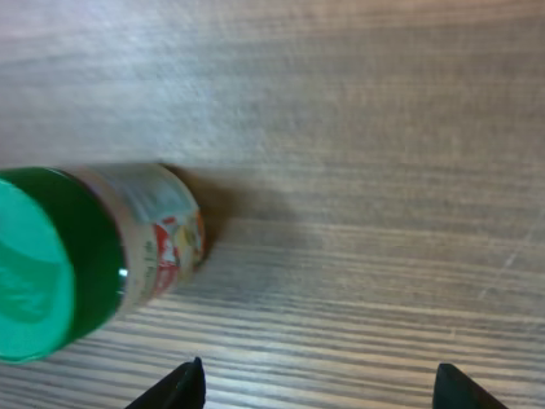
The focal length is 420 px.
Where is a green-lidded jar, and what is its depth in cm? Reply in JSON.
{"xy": [53, 249], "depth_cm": 12.7}
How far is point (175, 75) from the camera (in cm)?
19.7
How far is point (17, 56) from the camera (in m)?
0.218
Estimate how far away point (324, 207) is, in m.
0.190
